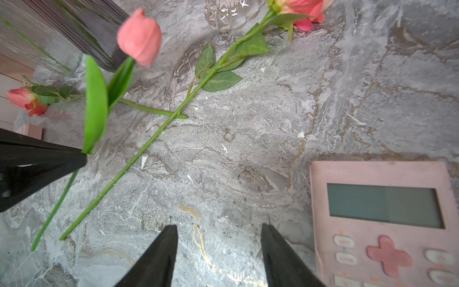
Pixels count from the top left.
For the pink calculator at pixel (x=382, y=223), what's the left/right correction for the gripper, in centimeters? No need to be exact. I'd say 11 cm to the right.
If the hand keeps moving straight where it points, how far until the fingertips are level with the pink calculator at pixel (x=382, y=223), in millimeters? About 15 mm.
